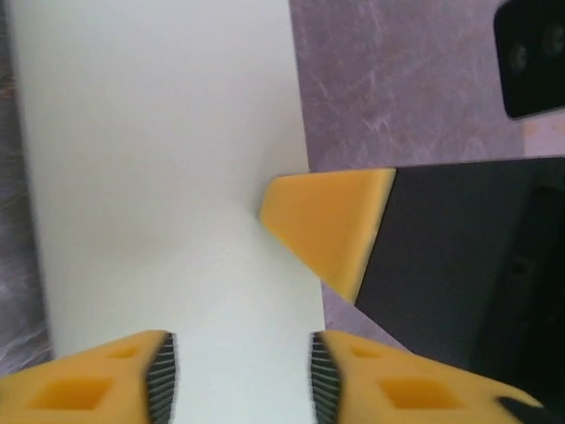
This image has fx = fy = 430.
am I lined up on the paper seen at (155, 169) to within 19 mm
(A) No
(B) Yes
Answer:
(A)
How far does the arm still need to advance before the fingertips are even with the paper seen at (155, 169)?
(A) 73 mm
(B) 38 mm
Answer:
(A)
